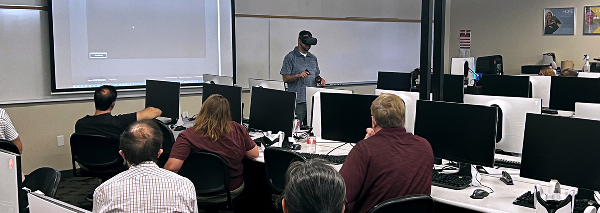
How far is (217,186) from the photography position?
3.88 meters

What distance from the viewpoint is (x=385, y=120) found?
2926mm

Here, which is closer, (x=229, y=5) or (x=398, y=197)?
(x=398, y=197)

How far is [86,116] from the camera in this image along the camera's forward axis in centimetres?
480

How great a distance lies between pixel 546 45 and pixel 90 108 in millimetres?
6264

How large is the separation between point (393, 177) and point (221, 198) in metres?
1.55

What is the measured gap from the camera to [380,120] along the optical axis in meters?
2.95

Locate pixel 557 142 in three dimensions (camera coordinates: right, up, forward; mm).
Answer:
(1190, -167, 2835)

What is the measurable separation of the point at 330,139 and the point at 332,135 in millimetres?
41

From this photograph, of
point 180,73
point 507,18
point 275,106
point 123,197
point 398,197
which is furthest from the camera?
point 507,18

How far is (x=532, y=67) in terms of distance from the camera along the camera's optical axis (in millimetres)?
8432

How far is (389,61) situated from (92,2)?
4.47m

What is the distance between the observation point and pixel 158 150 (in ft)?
8.15

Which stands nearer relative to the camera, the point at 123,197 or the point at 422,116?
the point at 123,197

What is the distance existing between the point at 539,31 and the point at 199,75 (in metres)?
5.05

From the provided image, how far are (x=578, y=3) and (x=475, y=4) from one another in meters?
1.70

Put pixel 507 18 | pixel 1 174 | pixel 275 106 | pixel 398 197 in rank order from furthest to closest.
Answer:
pixel 507 18
pixel 275 106
pixel 398 197
pixel 1 174

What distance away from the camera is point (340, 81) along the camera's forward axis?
28.2 feet

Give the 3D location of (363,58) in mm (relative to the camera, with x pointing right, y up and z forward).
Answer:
(902, 674, 8822)

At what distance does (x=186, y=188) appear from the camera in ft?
7.99

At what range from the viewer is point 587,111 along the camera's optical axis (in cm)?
336

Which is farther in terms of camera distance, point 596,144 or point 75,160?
point 75,160

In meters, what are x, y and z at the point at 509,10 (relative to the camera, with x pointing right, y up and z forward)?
(3.17, 1.46, 9.37)
